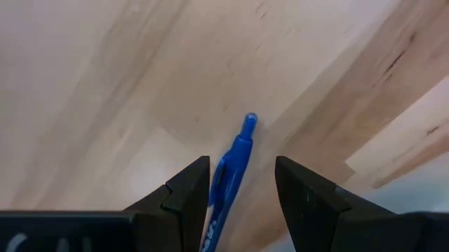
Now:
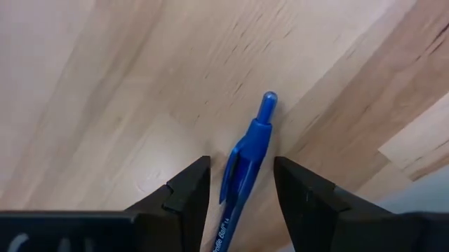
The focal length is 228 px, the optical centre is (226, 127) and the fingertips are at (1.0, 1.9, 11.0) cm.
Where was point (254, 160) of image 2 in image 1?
[238, 170]
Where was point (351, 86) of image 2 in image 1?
[319, 109]
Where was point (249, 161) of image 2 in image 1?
[234, 171]
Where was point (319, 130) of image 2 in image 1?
[294, 144]
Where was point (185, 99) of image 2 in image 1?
[179, 116]
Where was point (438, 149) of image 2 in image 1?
[395, 161]
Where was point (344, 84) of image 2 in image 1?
[313, 107]
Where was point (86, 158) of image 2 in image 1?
[90, 166]
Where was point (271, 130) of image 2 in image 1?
[252, 145]
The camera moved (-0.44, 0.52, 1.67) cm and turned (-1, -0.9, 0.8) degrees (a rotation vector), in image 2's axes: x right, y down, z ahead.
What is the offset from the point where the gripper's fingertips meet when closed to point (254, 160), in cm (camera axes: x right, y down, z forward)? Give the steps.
Match in image 1: (238, 170)
Lens distortion: small
Without the rotation = (238, 170) rotated by (1, 0.9, -0.8) degrees = (242, 166)
Disparity in x = 242 - 254 = -12 px
Pixels from centre = 242 - 226 = 16 px
Depth = (focal length × move right - pixels from centre × move ahead) / disparity = (228 × (-0.44) - 16 × 1.67) / (-12) = (-100.32 - 26.72) / (-12) = -127.04 / (-12) = 10.6 cm
Right of the camera = (x - centre x) × depth / focal length = (254 - 226) × 10.6 / 228 = 1.3 cm
Down from the camera = (y - centre y) × depth / focal length = (160 - 127) × 10.6 / 228 = 1.5 cm
Offset = (right, down, depth) - fingertips = (1.3, 1.5, 10.6) - (1.0, 1.9, 11.0) = (0.3, -0.4, -0.4) cm
If I closed now, would that point be between the fingertips? yes
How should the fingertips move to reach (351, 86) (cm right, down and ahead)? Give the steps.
Match in image 1: (319, 109)
Lens distortion: small
Without the rotation = (319, 109) rotated by (1, 0.9, -0.8) degrees = (323, 104)
Disparity in x = 323 - 351 = -28 px
Pixels from centre = 323 - 226 = 97 px
Depth = (focal length × move right - pixels from centre × move ahead) / disparity = (228 × (-0.44) - 97 × 1.67) / (-28) = (-100.32 - 161.99) / (-28) = -262.31 / (-28) = 9.4 cm
Right of the camera = (x - centre x) × depth / focal length = (351 - 226) × 9.4 / 228 = 5.2 cm
Down from the camera = (y - centre y) × depth / focal length = (86 - 127) × 9.4 / 228 = -1.7 cm
Offset = (right, down, depth) - fingertips = (5.2, -1.7, 9.4) - (1.0, 1.9, 11.0) = (4.2, -3.6, -1.6) cm
If I closed now, would that point be between the fingertips? no
